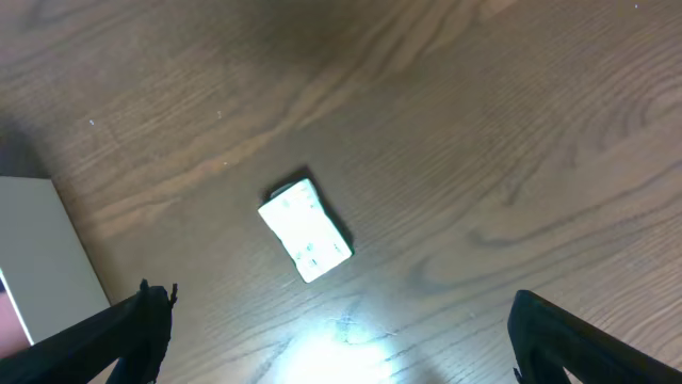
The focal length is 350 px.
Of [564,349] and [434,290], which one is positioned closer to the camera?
[564,349]

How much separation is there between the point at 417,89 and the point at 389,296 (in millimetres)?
215

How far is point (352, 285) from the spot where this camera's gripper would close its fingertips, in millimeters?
268

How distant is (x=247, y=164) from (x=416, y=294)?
0.719 ft

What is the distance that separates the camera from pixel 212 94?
36.1cm

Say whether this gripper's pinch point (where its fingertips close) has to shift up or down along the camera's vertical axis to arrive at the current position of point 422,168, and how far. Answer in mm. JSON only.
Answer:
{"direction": "up", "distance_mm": 58}

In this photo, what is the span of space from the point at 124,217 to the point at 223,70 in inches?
7.27

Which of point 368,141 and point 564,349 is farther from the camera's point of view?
point 368,141

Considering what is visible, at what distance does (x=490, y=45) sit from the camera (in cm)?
35.9

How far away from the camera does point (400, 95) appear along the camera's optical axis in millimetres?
359

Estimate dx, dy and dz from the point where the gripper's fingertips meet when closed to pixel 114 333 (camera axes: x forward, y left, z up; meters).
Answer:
(-0.022, 0.047, 0.005)

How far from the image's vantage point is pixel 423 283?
354 mm

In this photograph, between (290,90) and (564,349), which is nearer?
(564,349)

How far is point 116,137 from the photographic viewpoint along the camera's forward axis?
0.361m

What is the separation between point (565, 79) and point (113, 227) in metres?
0.496

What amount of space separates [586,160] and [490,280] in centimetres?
15.9

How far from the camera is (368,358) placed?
1.160 feet

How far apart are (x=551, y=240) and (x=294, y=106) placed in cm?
30.0

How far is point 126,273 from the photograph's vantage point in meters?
0.358

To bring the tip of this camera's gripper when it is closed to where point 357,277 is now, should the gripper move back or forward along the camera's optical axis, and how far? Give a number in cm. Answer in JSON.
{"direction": "forward", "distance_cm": 26.0}

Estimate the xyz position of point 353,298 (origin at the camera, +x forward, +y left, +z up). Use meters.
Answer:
(0.355, -0.016, -0.110)

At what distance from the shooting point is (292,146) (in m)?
0.359

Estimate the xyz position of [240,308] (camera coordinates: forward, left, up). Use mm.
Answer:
(356, 101, -122)

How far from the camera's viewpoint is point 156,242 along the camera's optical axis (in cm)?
35.8

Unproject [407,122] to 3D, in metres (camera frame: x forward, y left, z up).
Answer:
(0.358, -0.072, 0.071)
